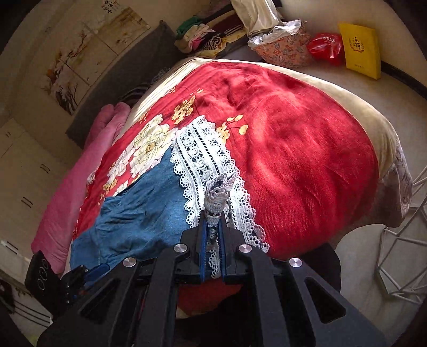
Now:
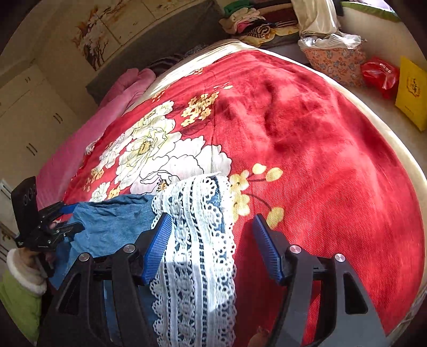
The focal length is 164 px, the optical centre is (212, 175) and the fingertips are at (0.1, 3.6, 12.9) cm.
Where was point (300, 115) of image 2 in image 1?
[246, 88]
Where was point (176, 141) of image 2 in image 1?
[175, 132]
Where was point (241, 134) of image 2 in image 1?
[216, 109]
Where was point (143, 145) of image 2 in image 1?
[148, 146]
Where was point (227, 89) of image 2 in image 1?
[200, 92]
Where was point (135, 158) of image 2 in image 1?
[145, 155]
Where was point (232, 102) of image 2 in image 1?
[205, 96]
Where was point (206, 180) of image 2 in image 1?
[201, 122]
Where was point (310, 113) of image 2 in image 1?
[251, 85]
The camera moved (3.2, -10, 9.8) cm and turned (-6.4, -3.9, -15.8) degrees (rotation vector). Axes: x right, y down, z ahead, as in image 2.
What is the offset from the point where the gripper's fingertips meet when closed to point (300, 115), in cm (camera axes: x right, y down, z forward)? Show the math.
Same point in image 1: (246, 88)
Lens distortion: too large to triangulate
Depth ≈ 15.1 cm
Right of the camera ≈ 9.6 cm
Down from the camera ≈ -6.6 cm
From the fingertips = (right, down, depth) − fingertips = (9.6, -6.6, 15.1) − (0.1, 3.6, 12.9) = (9.5, -10.2, 2.2) cm
Between the fingers? no
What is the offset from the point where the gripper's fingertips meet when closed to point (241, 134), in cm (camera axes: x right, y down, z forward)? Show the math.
Same point in image 1: (216, 109)
Lens distortion: too large to triangulate
Depth ≈ 18.3 cm
Right of the camera ≈ 3.4 cm
Down from the camera ≈ -4.7 cm
From the fingertips = (right, down, depth) − fingertips = (3.4, -4.7, 18.3) − (0.1, 3.6, 12.9) = (3.3, -8.3, 5.4) cm
Between the fingers? no
